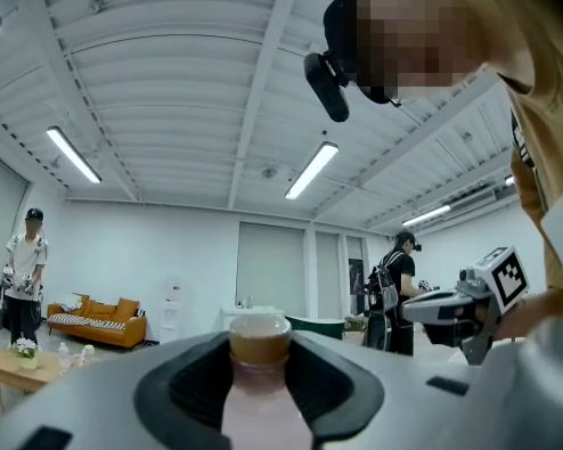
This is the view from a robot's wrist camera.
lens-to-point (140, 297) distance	2.18 meters
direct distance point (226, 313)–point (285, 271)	1.58 meters
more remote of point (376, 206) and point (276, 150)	Point (376, 206)
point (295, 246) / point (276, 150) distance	2.18 meters
